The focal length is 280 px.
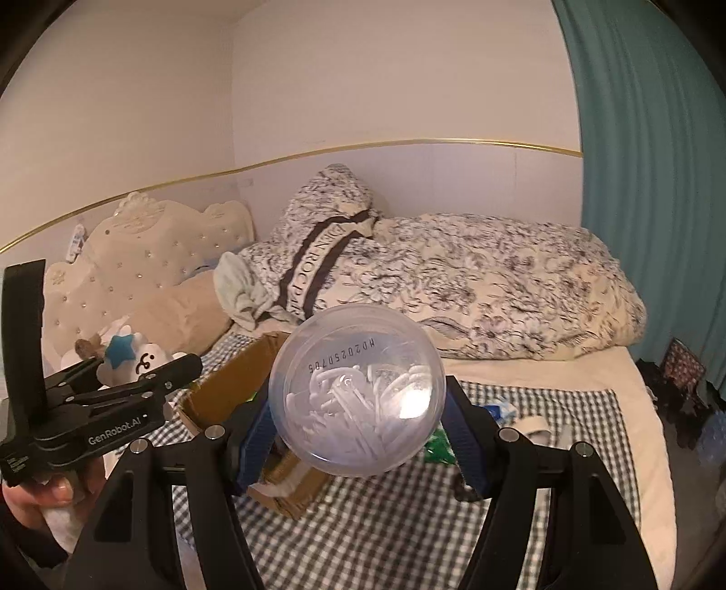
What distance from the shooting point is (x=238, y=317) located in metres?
0.853

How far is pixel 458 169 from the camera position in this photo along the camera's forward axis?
1.122 m

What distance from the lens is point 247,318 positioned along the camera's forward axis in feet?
2.826

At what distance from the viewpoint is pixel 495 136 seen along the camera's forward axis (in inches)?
38.41

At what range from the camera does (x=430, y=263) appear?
0.722m

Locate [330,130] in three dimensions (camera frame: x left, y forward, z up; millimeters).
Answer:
(173, 1297, 947)

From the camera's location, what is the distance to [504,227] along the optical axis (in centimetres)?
79.4

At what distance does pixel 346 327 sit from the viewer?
0.303ft

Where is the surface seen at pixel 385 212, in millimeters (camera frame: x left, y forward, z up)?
(-114, 1372, 471)

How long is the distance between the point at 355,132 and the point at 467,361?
4.032 feet

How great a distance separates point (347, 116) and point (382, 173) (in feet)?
1.236

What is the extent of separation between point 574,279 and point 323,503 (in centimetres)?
77.5

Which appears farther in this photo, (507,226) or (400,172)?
(400,172)

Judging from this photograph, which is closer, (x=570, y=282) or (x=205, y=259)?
(x=570, y=282)

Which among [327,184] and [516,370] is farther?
[327,184]

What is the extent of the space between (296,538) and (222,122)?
2.185 metres

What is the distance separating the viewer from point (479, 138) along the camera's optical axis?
3.325ft
